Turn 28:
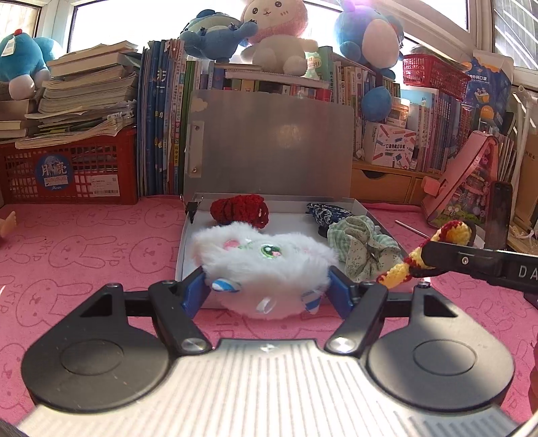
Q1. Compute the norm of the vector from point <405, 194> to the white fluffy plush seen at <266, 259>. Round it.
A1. They're about 56 cm apart.

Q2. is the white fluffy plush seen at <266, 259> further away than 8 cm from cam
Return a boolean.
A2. true

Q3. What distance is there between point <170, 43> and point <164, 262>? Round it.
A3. Around 35 cm, point to point.

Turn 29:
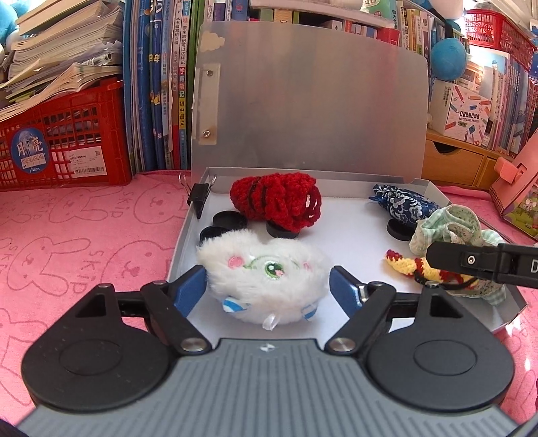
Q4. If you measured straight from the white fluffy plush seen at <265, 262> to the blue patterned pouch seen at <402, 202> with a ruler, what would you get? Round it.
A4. Close to 17 cm.

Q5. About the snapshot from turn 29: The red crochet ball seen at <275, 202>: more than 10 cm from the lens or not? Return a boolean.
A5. true

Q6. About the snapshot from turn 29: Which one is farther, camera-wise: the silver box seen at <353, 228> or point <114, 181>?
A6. Point <114, 181> sits farther back.

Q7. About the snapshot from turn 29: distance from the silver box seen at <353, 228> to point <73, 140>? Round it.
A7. 38 cm

